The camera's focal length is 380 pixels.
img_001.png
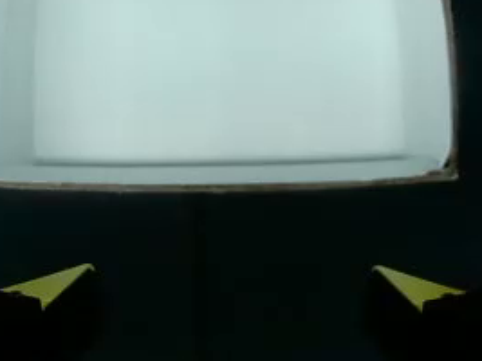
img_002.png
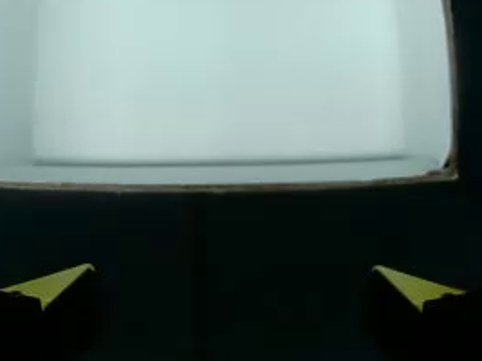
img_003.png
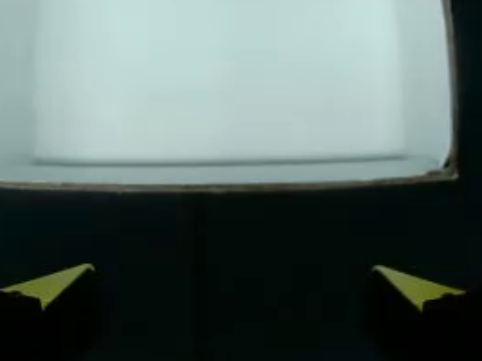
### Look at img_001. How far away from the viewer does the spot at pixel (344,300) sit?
About 37.1 cm.

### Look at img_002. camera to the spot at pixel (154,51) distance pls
About 33.5 cm.

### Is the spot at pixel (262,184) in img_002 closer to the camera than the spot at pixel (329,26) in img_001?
Yes.

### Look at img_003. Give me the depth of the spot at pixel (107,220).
About 35.8 cm.

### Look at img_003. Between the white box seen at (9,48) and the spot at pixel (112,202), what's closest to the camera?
The white box seen at (9,48).

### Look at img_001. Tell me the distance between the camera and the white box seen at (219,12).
About 33.1 cm.

